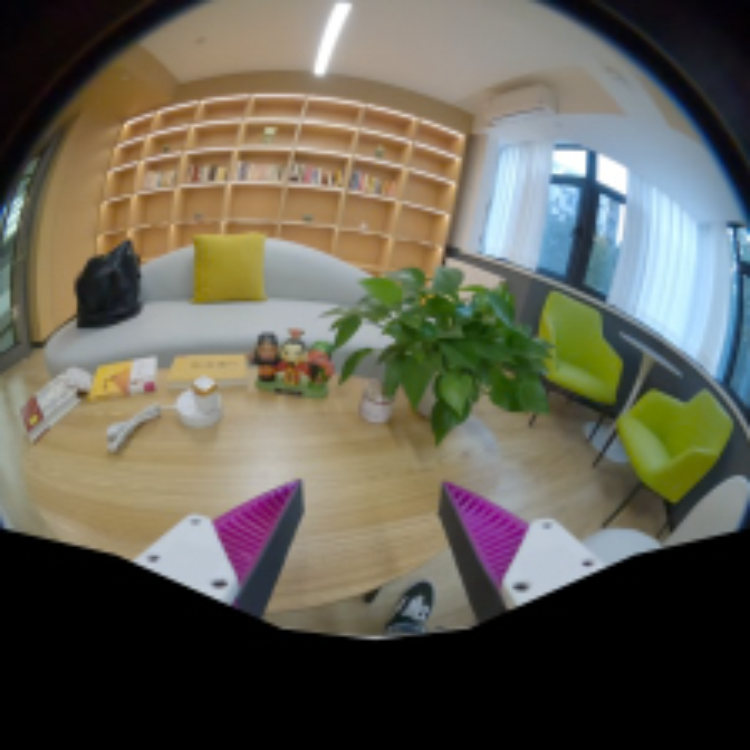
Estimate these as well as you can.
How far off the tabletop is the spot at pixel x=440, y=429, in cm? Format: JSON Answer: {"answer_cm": 11.5}
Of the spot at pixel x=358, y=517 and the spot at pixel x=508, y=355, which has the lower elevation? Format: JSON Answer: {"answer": "spot at pixel x=358, y=517"}
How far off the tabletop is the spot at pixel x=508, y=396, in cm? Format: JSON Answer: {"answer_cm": 15.7}
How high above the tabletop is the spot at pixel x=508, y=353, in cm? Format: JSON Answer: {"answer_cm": 23.7}
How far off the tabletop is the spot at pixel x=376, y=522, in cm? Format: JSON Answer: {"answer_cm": 0.0}
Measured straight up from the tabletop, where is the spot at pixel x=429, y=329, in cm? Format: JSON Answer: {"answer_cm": 23.3}
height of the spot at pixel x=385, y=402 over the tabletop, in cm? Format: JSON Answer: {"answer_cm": 5.6}
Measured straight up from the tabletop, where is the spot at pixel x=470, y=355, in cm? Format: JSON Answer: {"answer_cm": 21.8}
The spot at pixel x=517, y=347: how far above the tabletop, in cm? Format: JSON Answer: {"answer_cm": 24.6}
